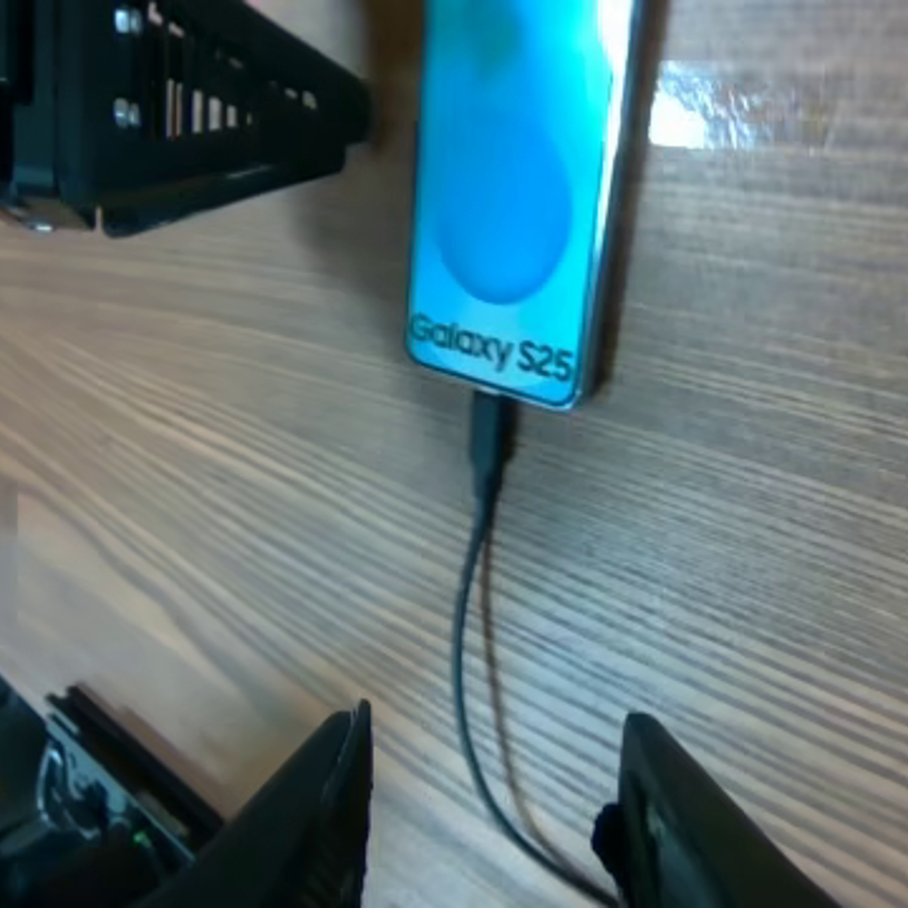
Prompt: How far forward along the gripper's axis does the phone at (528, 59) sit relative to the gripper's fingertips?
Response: ~168 mm

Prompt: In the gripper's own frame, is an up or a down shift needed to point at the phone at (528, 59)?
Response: Up

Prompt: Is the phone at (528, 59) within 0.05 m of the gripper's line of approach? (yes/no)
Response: No

